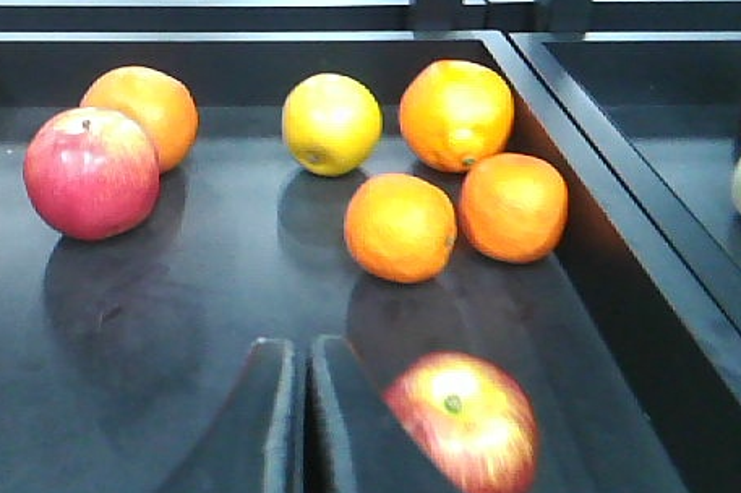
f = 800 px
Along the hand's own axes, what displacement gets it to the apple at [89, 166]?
13.3 centimeters to the left, then 9.9 centimeters down, then 40.5 centimeters forward
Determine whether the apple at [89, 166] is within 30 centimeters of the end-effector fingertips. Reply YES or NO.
NO
